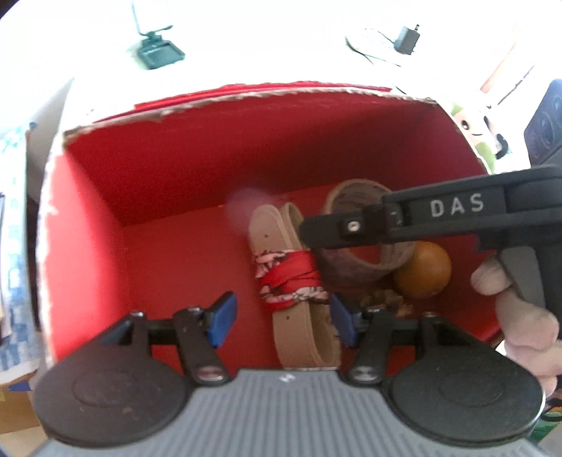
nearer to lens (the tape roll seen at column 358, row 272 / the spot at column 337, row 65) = the tape roll seen at column 358, row 272
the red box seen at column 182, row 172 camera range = 18 centimetres
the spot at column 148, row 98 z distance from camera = 30 centimetres
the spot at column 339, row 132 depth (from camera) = 20 centimetres
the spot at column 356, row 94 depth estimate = 16 centimetres
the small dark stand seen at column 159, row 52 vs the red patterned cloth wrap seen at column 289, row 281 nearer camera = the red patterned cloth wrap
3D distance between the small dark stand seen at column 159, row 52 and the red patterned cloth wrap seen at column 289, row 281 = 46 centimetres
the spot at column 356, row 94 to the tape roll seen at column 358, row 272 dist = 13 centimetres
